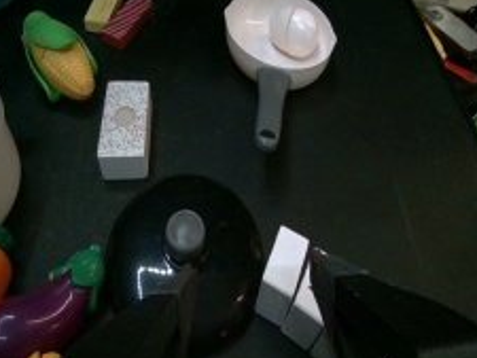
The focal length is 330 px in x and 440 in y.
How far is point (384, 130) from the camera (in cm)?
33.8
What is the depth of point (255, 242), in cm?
24.3
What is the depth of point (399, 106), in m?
0.36
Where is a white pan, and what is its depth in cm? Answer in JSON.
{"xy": [253, 34], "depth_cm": 37.8}
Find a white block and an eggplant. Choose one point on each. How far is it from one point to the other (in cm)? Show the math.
White block: at (126, 126), depth ≈ 27.2 cm
Eggplant: at (47, 318), depth ≈ 18.3 cm
Difference in the image plane ≈ 10.0 cm
Depth difference = 27.2 - 18.3 = 8.9 cm
Distance = √(difference in the image plane² + depth difference²) = √(10.0² + 8.9²) = 13.4 cm
